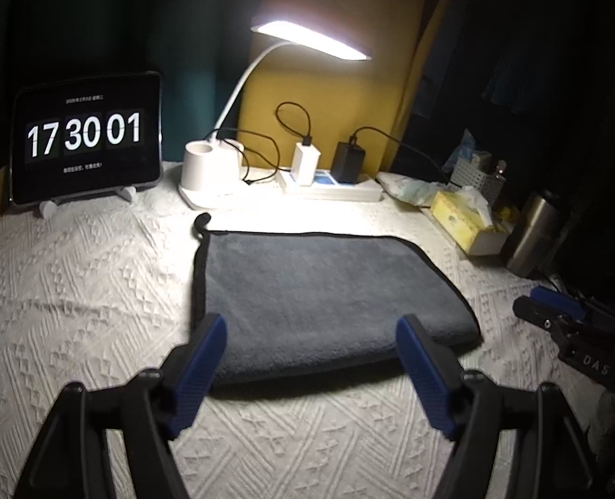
### So how far is the dark grey towel at (325, 299) from the tablet clock at (86, 135) (cm)? A rough figure will do. Return JSON.
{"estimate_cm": 40}

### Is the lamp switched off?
No, it's lit.

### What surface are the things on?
They are on a table covered with a white, textured cloth.

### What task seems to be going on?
The robot seems to be folding or handling a piece of cloth.

